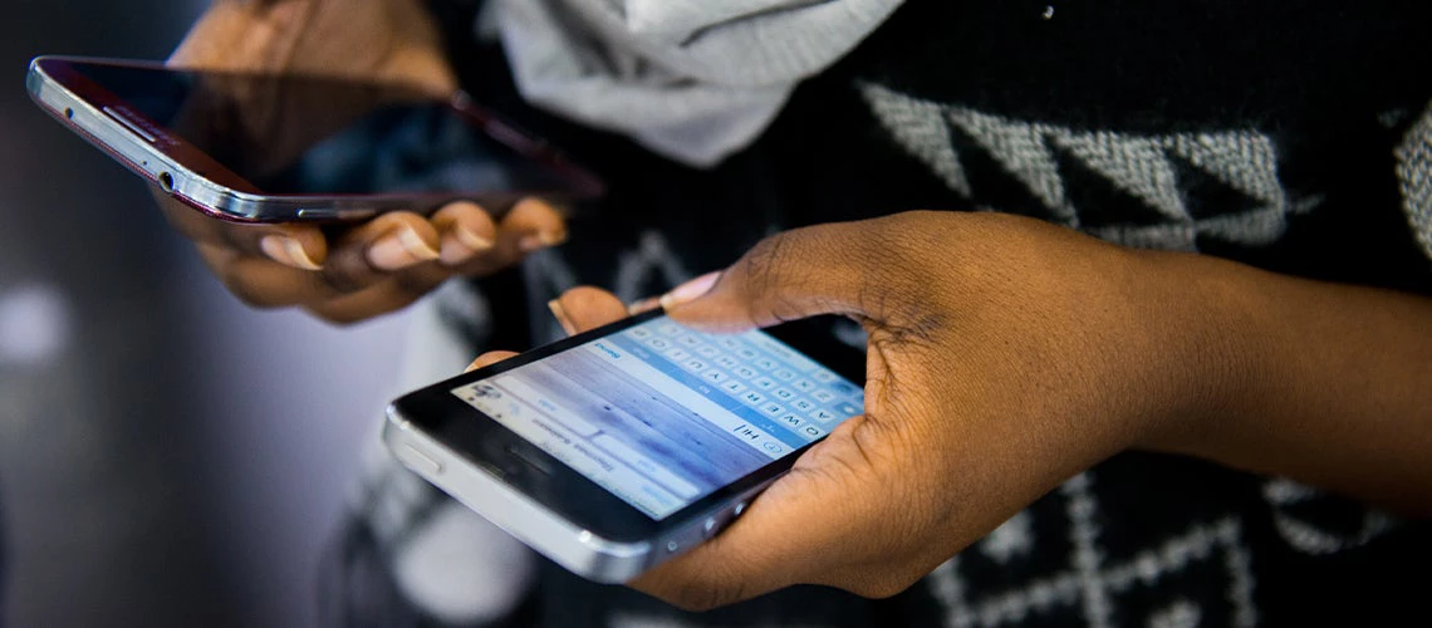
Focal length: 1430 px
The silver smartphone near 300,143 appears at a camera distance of 32.9 cm.
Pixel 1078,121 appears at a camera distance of 30.7 cm.
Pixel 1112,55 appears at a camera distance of 30.0 cm.
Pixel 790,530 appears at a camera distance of 24.5 cm.
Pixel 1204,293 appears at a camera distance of 29.2 cm.
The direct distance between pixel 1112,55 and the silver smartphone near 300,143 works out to 18.1 cm.
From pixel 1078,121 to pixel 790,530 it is 11.9 cm.
